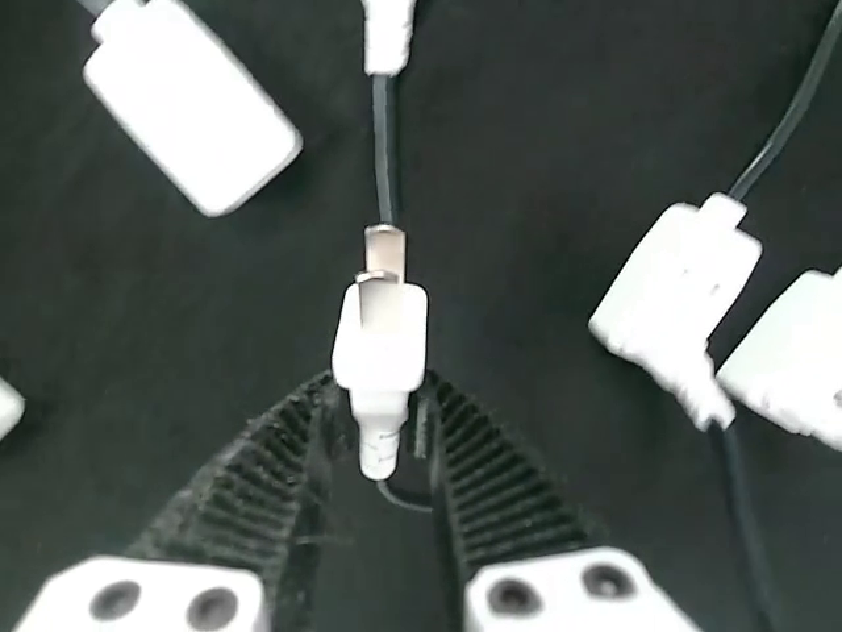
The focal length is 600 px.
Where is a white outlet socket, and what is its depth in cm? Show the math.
Location: (190, 103)
Opposite edges: (136, 142), (232, 54)
Size in pixels = √((232 − 136)² + (142 − 54)²) = 130 px
Real size ≈ 3.4 cm
Distance from the camera = focal length × real size / size in pixels = 600 × 3.4 / 130 = 15.7 cm
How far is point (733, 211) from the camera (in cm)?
18.4
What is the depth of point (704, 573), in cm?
24.6
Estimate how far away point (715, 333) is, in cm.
21.6
